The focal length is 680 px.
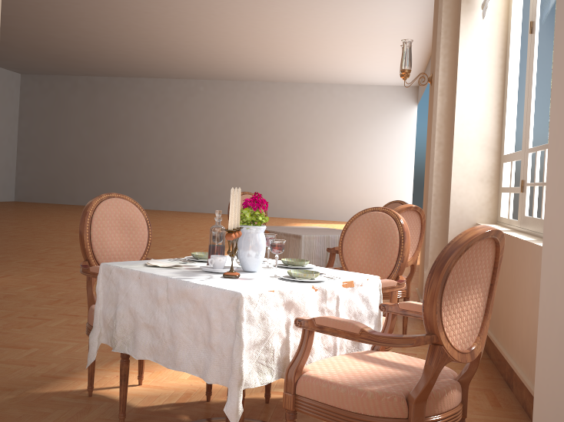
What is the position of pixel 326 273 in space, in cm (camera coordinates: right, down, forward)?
(18, 24, 268)

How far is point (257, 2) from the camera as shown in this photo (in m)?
11.2

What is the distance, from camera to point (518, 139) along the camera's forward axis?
14.9 feet

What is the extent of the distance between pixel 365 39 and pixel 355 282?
38.6 feet

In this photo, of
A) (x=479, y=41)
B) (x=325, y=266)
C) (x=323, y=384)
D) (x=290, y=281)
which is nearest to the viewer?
(x=323, y=384)

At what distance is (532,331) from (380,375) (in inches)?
53.3

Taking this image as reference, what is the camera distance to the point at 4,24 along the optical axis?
45.8 ft

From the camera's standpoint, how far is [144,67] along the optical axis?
18.6 meters

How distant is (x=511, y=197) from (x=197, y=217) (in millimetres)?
13702

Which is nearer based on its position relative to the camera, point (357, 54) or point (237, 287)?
point (237, 287)

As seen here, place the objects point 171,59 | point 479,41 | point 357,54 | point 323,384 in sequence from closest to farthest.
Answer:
1. point 323,384
2. point 479,41
3. point 357,54
4. point 171,59

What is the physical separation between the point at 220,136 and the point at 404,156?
17.8ft

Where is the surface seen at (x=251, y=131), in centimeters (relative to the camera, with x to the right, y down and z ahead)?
(-90, -237, 2017)

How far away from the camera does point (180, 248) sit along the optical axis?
32.4 feet

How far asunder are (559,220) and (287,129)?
1866 centimetres

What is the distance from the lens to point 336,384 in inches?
81.5

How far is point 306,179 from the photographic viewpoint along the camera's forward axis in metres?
20.0

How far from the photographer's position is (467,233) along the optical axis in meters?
1.94

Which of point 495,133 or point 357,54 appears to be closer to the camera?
point 495,133

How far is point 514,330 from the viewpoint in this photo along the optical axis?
3612 millimetres

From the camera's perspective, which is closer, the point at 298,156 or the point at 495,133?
the point at 495,133

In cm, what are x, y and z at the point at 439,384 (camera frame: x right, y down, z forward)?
(48, 53, 211)

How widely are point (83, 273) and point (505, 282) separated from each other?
92.4 inches
